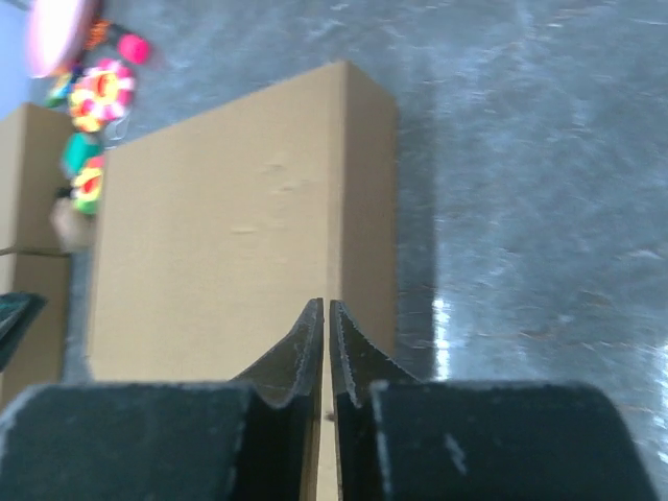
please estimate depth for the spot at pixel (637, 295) Its depth is about 178 mm.
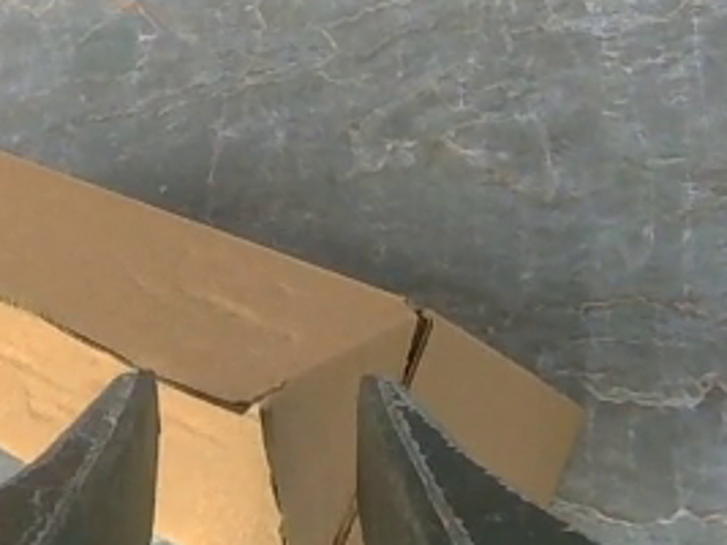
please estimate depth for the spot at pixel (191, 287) Its depth is about 200 mm.
